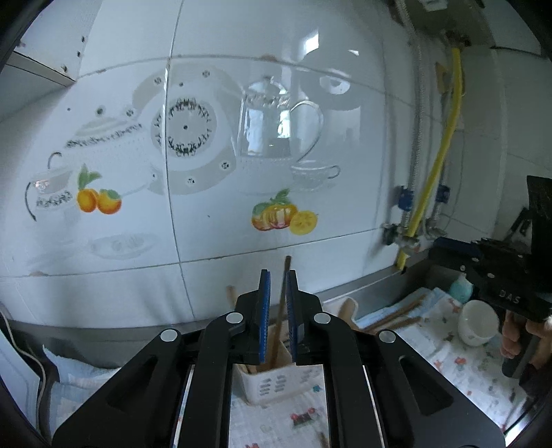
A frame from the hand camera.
Estimate how far from the lens pixel (185, 143) is. Report lengths in inches.

8.0in

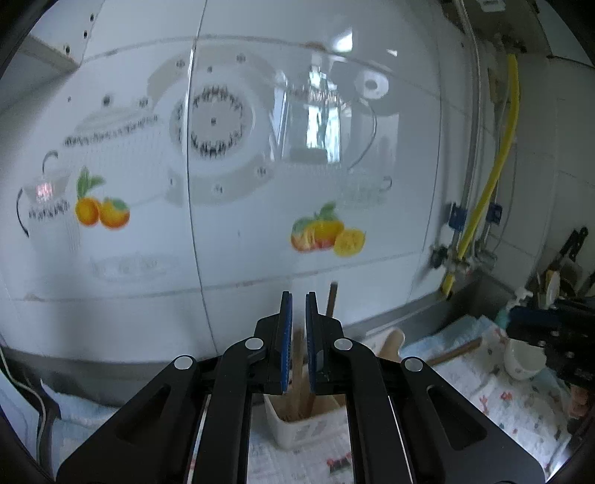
Estimate how far from the lens pixel (159, 128) is. Report lengths in inches.

5.9in

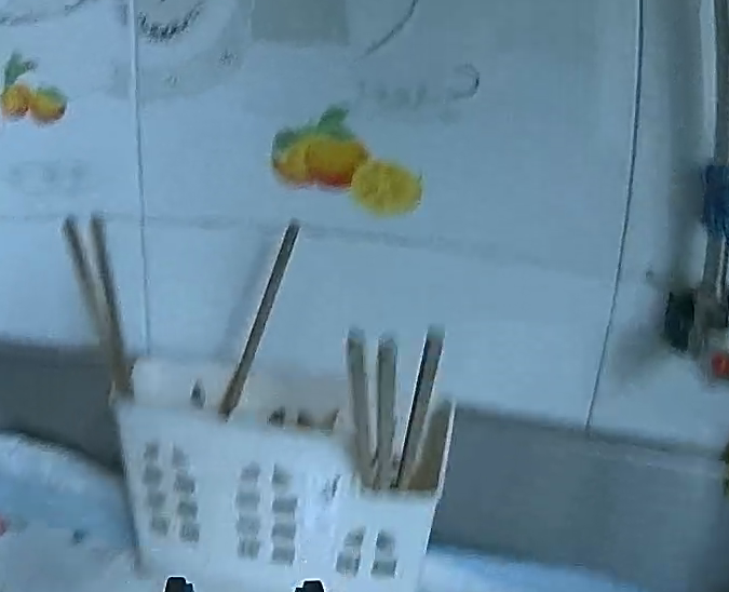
Estimate how far from the lens pixel (84, 166) is. Report lengths in inches.

18.1in

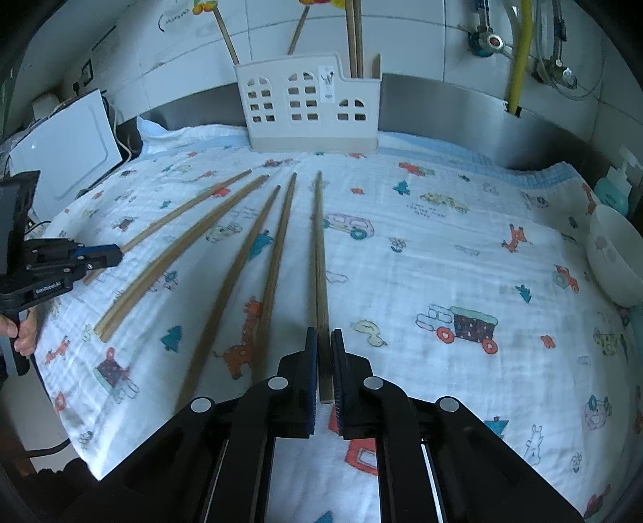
Estimate how far from the lens pixel (199, 88) is. Report lengths in inches.

14.4in

